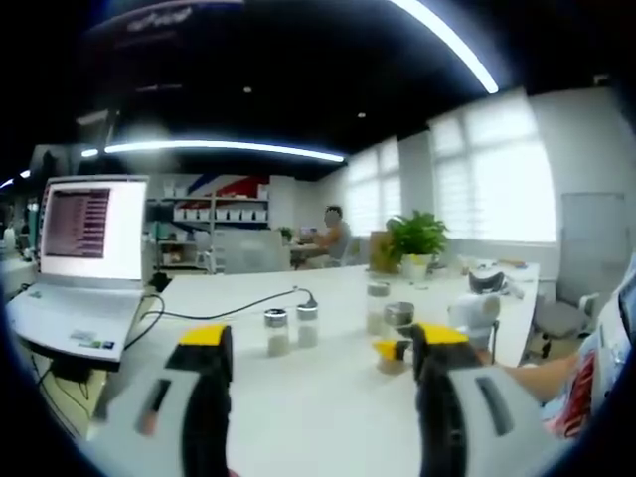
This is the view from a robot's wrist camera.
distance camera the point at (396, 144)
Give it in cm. 321.4 cm.
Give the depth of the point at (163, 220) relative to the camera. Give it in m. 2.861 m.
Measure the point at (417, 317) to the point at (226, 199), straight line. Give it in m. 5.031 m.
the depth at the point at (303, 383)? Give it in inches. 10.8 in.
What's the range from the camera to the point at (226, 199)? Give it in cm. 463.9 cm.
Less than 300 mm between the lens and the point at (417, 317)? No.
